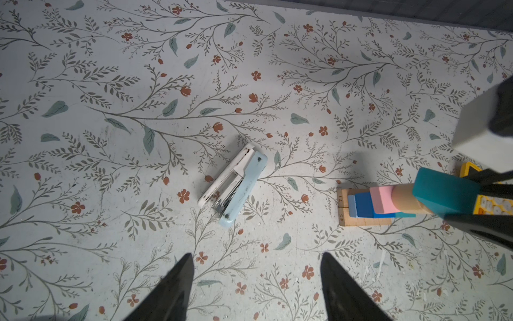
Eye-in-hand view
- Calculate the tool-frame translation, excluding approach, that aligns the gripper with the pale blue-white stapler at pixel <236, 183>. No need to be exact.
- Go 2 cm to the left and 4 cm down.
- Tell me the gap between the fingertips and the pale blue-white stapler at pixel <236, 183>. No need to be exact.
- 14 cm away.
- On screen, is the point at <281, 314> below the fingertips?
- Yes.
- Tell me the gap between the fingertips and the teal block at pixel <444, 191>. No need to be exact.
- 18 cm away.
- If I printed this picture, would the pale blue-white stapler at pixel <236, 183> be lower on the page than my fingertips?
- No.
